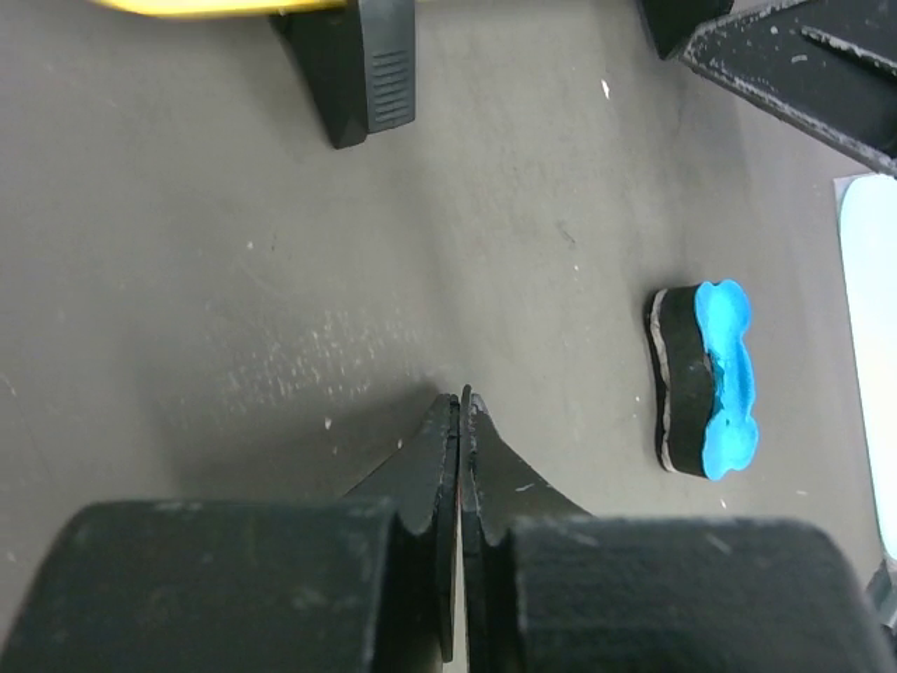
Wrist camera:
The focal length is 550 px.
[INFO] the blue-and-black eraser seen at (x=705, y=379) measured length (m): 0.072
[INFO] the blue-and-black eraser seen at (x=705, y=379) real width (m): 0.036
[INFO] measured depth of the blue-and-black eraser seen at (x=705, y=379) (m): 0.201
